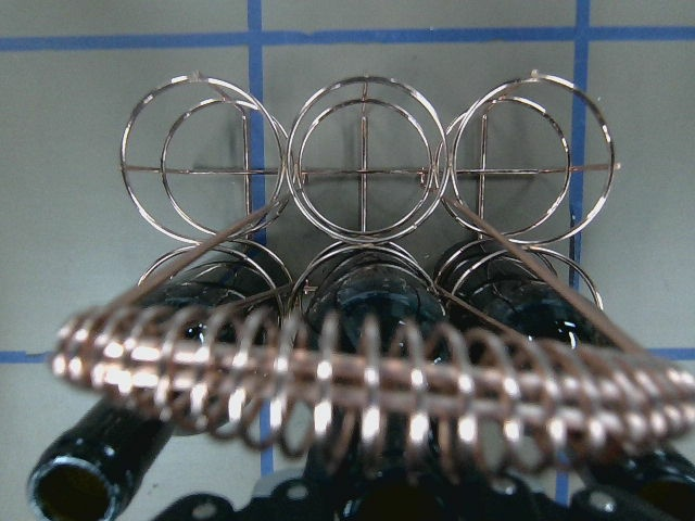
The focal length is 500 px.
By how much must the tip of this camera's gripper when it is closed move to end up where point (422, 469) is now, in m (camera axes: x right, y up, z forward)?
(0.006, 0.008, -0.036)

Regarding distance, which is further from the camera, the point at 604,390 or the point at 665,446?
the point at 665,446

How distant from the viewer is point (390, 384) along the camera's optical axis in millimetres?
110

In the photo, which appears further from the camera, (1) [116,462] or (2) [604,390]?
(1) [116,462]

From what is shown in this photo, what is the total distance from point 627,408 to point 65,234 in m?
0.39

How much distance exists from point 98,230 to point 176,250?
63 millimetres

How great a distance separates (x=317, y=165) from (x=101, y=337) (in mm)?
268

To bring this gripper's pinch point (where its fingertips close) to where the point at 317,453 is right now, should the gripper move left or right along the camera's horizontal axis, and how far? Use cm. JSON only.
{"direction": "left", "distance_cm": 2.0}

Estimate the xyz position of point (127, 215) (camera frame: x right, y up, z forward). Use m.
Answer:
(-0.172, 0.032, 0.382)

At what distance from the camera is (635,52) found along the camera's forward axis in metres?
0.36

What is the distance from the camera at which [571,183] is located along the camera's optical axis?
37.4cm

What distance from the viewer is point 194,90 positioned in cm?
37.0

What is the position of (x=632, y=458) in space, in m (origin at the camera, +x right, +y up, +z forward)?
(0.080, -0.058, 0.143)

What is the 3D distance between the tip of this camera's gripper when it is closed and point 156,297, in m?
0.13

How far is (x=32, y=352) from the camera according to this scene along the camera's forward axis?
0.40m

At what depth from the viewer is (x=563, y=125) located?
14.52 inches

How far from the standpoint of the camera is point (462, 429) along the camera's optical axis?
115 mm

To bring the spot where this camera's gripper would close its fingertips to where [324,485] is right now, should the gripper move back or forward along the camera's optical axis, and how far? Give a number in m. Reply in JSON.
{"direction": "back", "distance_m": 0.047}

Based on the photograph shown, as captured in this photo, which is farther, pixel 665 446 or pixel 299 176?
pixel 299 176

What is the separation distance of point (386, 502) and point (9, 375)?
403 mm

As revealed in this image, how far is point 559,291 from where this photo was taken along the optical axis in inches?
9.01

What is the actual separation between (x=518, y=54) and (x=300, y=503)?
35.1 centimetres

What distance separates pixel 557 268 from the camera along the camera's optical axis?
0.38 meters

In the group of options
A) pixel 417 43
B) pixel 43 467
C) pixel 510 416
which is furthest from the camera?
pixel 417 43

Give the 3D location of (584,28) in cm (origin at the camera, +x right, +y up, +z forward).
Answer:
(16.7, 16.6, 36.2)

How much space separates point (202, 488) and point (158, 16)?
36.7cm

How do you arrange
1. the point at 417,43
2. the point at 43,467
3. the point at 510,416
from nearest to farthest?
the point at 510,416
the point at 43,467
the point at 417,43
